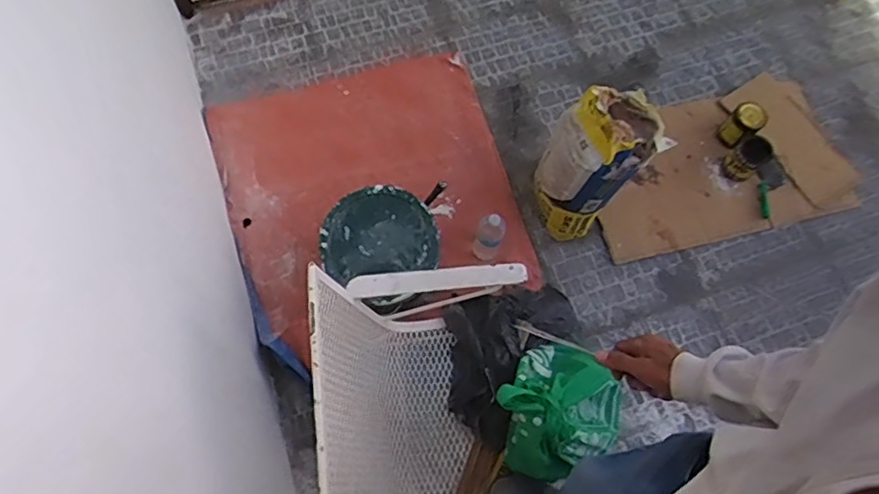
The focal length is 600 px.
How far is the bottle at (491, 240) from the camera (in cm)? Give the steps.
Opposite edges: (496, 213), (481, 260)
True size ≈ 14.4 cm
Apparent size = √((496 − 481)² + (260 − 213)²) = 49 px
Depth = focal length × true size ÷ apparent size = 600 × 14.4 ÷ 49 = 176.3 cm
